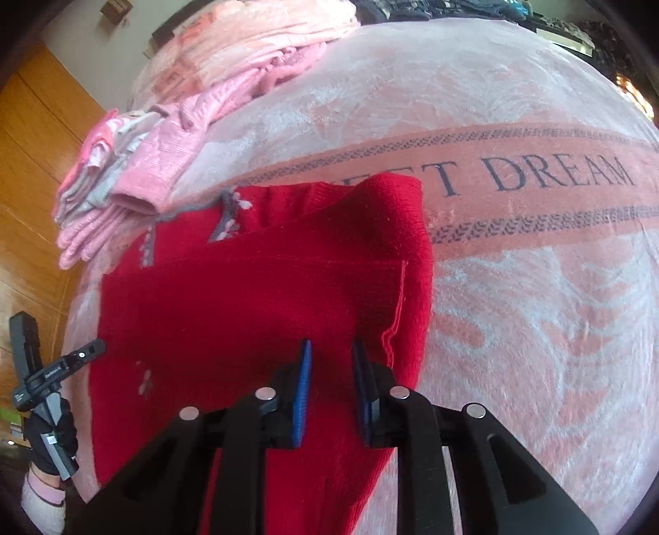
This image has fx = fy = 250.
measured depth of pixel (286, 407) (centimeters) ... 7.7
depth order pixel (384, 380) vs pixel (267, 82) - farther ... pixel (267, 82)
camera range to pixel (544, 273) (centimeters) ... 11.7
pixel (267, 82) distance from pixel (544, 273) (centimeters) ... 53.1
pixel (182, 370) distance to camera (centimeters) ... 17.6
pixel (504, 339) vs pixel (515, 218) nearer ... pixel (504, 339)
